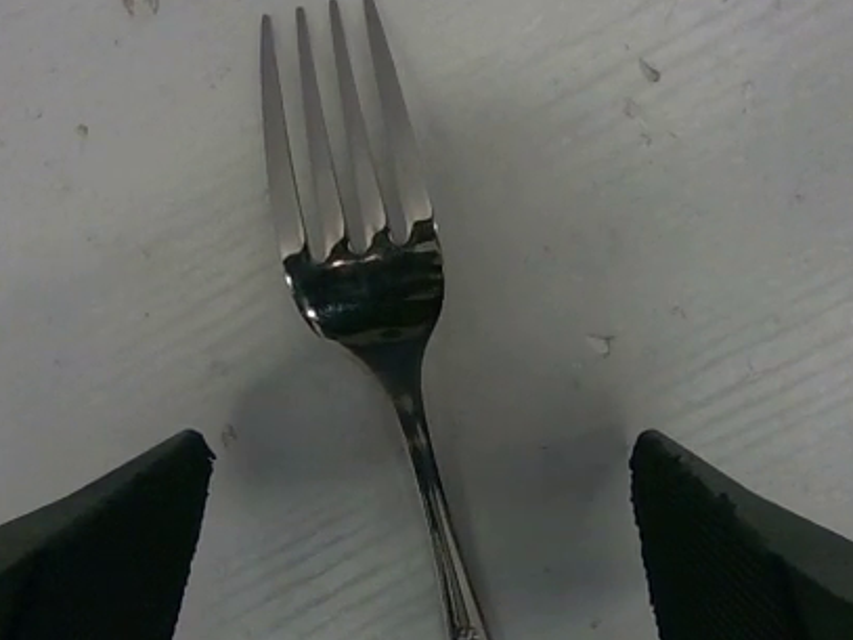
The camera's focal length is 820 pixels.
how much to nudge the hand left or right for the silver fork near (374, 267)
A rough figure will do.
5 millimeters left

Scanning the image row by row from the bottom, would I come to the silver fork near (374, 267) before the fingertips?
no

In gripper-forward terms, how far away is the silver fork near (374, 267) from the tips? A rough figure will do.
around 22 millimeters

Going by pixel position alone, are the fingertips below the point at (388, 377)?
yes

